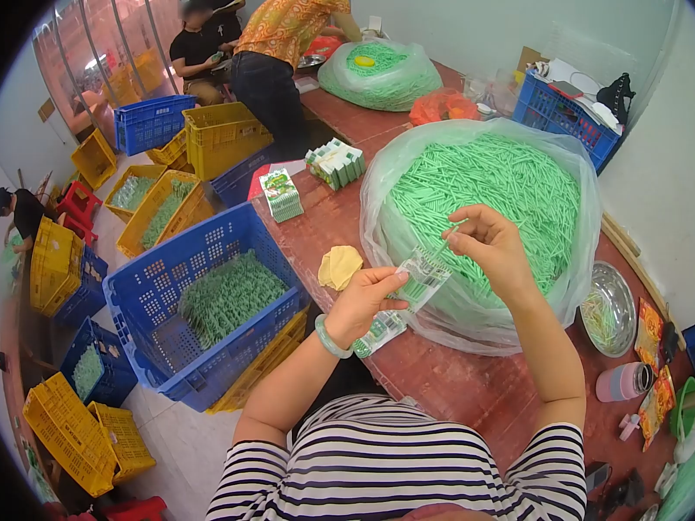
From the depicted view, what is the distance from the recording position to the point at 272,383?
33.1 cm

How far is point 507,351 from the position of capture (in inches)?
16.39

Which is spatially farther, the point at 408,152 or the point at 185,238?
the point at 185,238

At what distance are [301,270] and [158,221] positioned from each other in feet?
4.535

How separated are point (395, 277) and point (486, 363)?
0.284 meters

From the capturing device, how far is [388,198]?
0.509 m

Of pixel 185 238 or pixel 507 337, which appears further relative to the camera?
pixel 185 238

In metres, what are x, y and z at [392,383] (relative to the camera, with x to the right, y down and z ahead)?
(0.078, 0.225, 0.444)

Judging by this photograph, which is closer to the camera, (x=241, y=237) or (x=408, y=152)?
(x=408, y=152)

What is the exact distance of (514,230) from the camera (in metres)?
0.261

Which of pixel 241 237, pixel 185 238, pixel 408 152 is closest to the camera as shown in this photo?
pixel 408 152

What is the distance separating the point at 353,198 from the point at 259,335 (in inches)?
16.74

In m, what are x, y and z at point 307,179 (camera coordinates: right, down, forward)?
(-0.109, -0.214, 0.683)

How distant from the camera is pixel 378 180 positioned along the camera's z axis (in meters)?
0.509

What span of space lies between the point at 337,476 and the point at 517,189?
593 millimetres

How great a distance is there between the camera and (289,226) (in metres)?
0.619

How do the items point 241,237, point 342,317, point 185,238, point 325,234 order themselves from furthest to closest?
1. point 241,237
2. point 185,238
3. point 325,234
4. point 342,317

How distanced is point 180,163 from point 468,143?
5.608 ft

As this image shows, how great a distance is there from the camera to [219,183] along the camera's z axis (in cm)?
129.9

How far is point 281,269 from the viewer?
919mm

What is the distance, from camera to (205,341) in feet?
2.453

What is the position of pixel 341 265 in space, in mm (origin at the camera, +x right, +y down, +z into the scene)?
(-11, 11, 549)

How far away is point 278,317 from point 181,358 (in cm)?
41.6
